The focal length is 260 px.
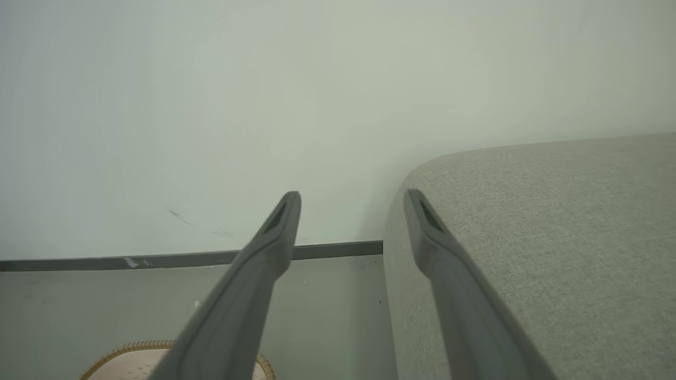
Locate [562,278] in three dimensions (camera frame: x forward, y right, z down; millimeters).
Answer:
(170, 151, 61)

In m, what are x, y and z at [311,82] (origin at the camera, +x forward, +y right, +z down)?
(0.400, -0.040, -0.162)

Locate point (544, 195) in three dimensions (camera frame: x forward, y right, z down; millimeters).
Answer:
(232, 188, 7)

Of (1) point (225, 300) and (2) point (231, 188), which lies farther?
(2) point (231, 188)

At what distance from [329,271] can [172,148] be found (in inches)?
16.33

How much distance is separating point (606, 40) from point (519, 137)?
0.169 metres

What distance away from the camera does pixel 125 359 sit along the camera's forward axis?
1.187 feet

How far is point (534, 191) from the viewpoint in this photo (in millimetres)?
240

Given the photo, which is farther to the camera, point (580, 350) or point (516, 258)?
point (516, 258)

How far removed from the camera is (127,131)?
45.5cm

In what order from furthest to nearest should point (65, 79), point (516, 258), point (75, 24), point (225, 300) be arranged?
point (65, 79) > point (75, 24) > point (516, 258) > point (225, 300)

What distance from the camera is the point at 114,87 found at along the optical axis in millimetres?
411

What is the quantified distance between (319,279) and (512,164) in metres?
0.456

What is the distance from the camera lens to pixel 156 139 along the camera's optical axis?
46.4cm

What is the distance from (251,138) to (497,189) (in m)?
0.380

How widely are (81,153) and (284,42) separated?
46.0 centimetres

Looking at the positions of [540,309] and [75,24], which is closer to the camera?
[540,309]

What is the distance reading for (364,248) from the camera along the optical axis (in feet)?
2.054

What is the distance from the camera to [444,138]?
44.9 cm

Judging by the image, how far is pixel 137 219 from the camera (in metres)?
0.581

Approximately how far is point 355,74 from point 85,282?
2.784 ft

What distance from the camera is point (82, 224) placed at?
59.5 centimetres

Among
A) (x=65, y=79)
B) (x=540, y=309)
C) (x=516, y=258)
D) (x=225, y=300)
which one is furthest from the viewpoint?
(x=65, y=79)
